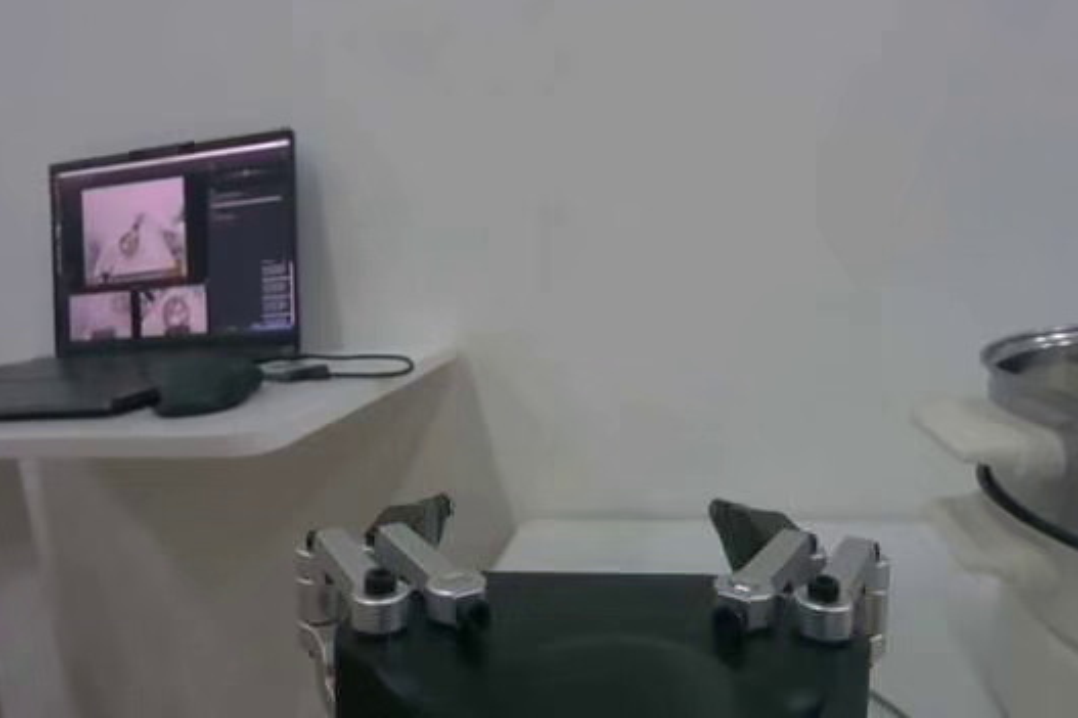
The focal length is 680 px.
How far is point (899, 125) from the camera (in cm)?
63.5
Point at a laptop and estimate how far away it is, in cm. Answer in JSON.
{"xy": [174, 215], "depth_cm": 79.0}
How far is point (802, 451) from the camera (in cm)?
69.2
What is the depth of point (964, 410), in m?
0.380
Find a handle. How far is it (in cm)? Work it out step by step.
Location: (978, 432)
Edge pixels: (914, 418), (1064, 450)
Apparent size = √((1064 − 914)² + (450 − 418)²) = 153 px
Real size ≈ 7.6 cm
Distance = focal length × real size ÷ apparent size = 680 × 7.6 ÷ 153 = 33.8 cm
